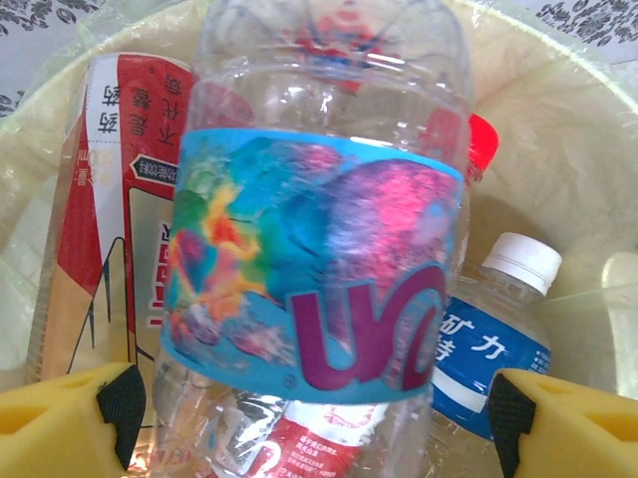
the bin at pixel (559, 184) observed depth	16.3 cm
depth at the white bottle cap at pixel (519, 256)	18.0 cm
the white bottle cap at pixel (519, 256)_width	1.9 cm
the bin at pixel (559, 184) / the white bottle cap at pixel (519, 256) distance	3.6 cm
